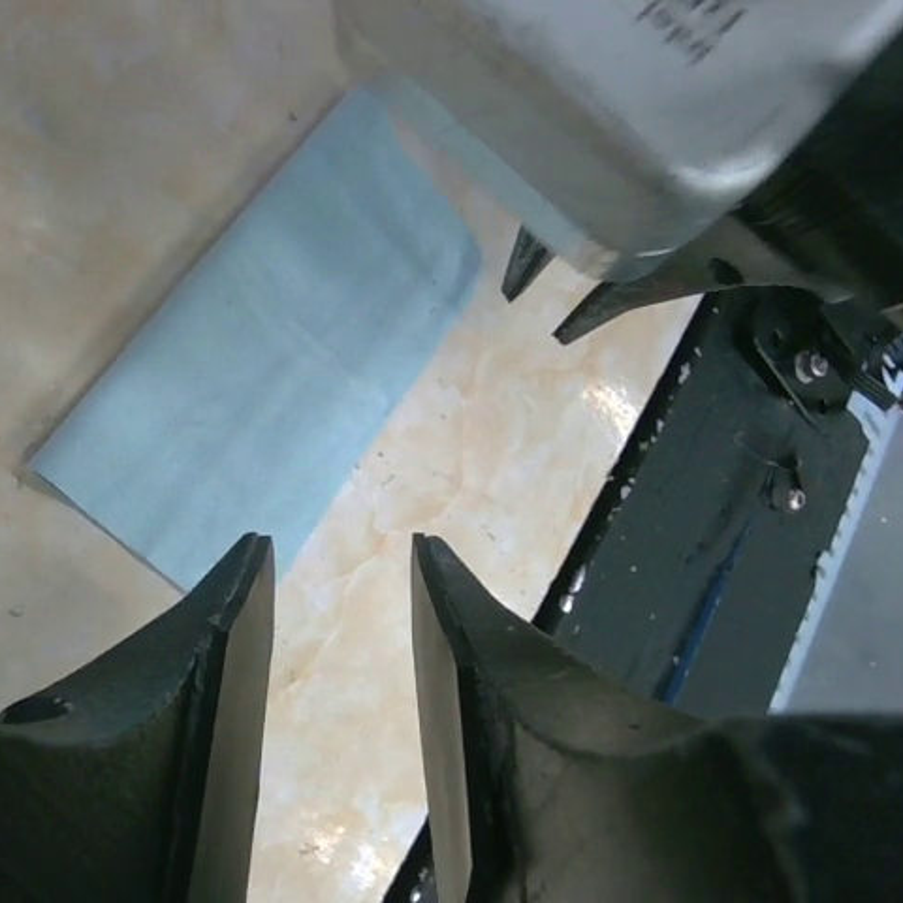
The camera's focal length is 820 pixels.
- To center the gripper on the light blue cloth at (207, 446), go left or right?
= left
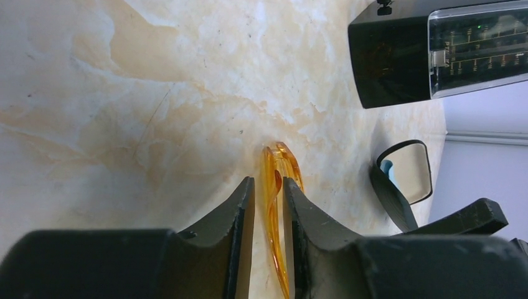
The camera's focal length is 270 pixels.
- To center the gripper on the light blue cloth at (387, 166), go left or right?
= right
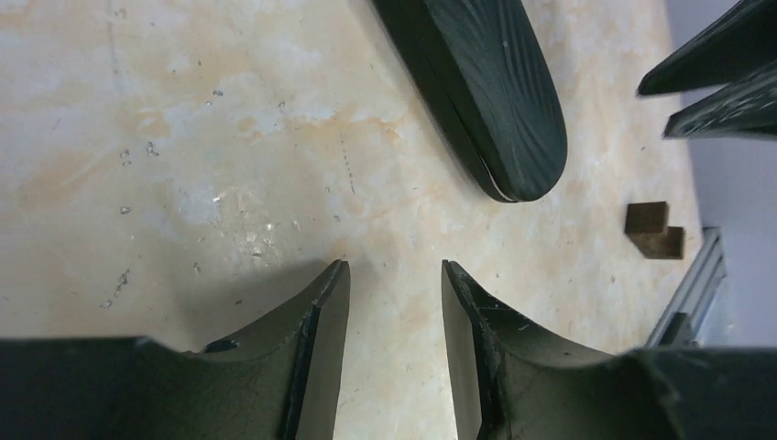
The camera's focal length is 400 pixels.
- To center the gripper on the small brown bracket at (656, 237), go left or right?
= right
